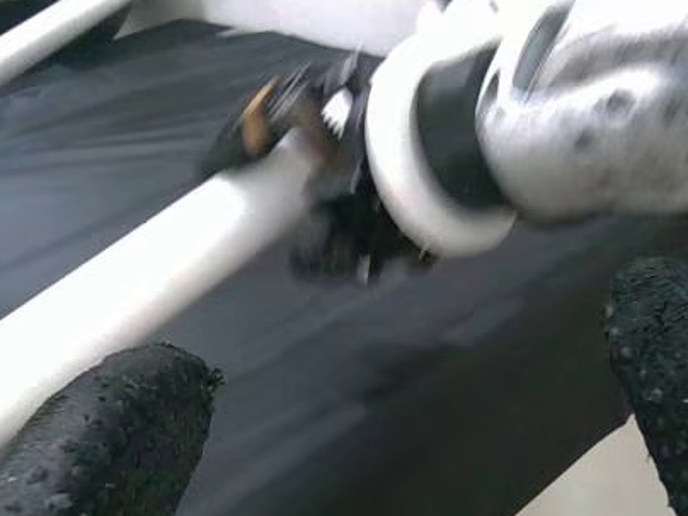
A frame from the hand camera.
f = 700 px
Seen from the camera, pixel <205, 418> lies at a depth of 10.1 cm.
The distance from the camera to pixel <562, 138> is 16.7 cm.
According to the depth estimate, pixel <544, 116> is 17.0 cm from the camera.
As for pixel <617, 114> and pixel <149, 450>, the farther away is pixel <617, 114>.
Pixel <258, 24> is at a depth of 88.0 cm.
